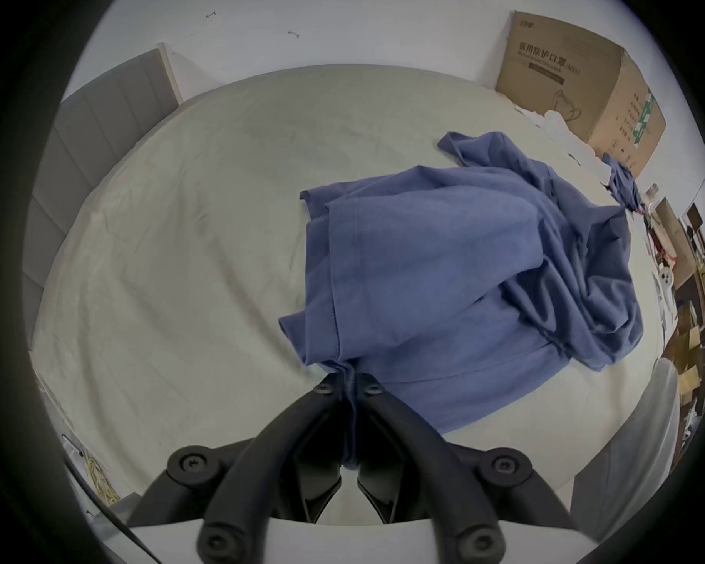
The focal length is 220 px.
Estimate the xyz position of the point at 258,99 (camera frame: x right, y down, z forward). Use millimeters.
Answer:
(-210, -409, 346)

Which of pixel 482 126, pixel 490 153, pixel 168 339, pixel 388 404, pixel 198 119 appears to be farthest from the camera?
pixel 198 119

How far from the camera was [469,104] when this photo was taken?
1.190ft

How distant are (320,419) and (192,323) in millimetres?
121

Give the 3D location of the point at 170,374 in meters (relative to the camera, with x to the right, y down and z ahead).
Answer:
(-0.129, 0.066, 0.110)

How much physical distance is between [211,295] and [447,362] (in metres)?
0.167

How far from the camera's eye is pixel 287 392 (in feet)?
0.369

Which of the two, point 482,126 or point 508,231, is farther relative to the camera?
point 482,126

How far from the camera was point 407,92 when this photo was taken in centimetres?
35.6

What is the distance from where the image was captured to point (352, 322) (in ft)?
0.342

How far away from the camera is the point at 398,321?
107 mm

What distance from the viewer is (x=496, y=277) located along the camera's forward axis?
11.6 centimetres

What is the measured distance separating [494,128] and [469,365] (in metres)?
0.443

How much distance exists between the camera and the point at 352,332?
0.103m

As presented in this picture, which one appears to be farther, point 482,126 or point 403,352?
point 482,126

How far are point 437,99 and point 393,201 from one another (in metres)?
0.445

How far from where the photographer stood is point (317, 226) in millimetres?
133

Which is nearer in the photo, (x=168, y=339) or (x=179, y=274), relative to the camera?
(x=168, y=339)

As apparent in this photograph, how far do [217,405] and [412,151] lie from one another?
0.301 metres

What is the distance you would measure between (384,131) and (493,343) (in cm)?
27.6

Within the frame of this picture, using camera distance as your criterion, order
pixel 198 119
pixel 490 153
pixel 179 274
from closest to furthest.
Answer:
pixel 179 274, pixel 490 153, pixel 198 119

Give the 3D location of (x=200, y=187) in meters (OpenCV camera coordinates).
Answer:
(-0.176, -0.109, 0.197)

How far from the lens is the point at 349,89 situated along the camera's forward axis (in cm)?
35.3
